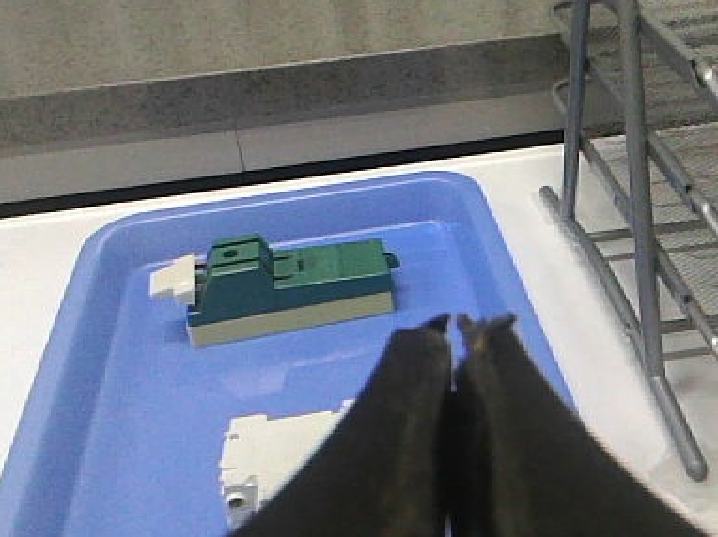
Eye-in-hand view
(1) Work out how far the point at (226, 29) is from the camera's viewpoint.
Options: 78.2 centimetres | 38.5 centimetres
Solution: 78.2 centimetres
(2) At what distance from the camera does the point at (85, 306) appear?
Options: 213.1 centimetres | 110.4 centimetres | 411.2 centimetres | 57.2 centimetres
Solution: 57.2 centimetres
(3) Need the closer of the point at (344, 438) and the point at (527, 288) to the camera.
Options: the point at (527, 288) | the point at (344, 438)
Solution: the point at (344, 438)
(4) So how far away from us is the point at (57, 404) in this picture?
Options: 49.7 centimetres | 99.8 centimetres
Solution: 49.7 centimetres
(5) how far away is the point at (593, 42) from the camera in this shot
Options: 52.2 centimetres | 23.9 centimetres
Solution: 52.2 centimetres
